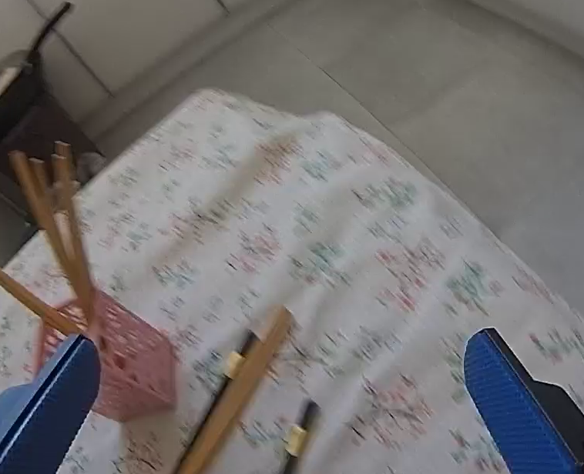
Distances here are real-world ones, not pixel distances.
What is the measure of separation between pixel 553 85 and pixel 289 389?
2.290ft

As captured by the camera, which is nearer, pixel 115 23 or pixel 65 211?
pixel 65 211

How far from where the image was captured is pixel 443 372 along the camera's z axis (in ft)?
0.98

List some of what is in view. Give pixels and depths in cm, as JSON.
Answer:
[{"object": "floral tablecloth", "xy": [368, 240], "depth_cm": 38.6}, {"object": "pink lattice holder", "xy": [130, 364], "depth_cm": 34.9}, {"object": "pot", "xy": [14, 101], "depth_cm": 88.0}]

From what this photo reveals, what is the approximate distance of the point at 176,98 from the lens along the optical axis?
4.141 ft

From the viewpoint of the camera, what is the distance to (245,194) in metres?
0.49

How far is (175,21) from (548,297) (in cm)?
120.6

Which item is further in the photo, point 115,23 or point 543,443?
point 115,23

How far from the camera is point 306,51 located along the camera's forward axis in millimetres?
1099

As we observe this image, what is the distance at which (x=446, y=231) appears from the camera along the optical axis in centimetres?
35.7

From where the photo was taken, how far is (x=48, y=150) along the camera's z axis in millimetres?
1004

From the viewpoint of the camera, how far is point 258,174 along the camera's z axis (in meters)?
0.49

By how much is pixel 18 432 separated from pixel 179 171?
19.54 inches

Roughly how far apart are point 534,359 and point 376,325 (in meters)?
0.12

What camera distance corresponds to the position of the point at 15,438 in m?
0.07

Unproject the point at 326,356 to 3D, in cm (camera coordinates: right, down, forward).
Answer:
(2.6, 8.9, 34.6)

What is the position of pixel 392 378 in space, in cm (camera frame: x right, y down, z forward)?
(6.9, 9.9, 31.3)

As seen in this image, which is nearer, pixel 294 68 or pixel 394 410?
pixel 394 410
